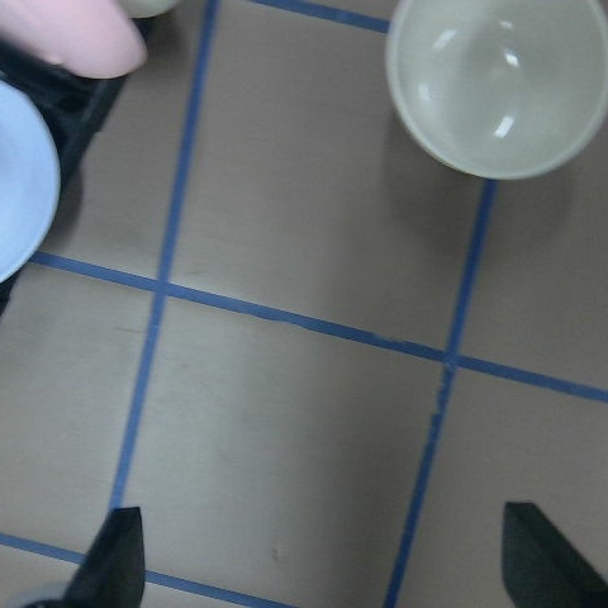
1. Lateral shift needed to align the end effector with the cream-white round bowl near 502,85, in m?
0.164 right
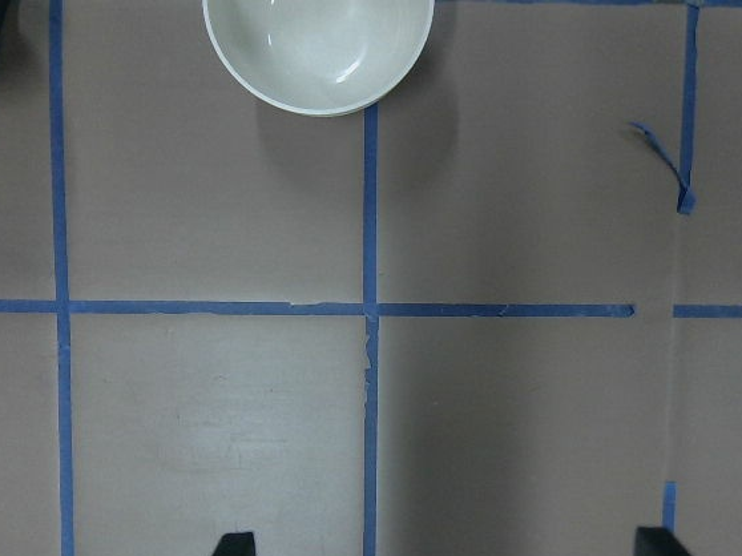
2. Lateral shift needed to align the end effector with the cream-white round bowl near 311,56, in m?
0.076 left
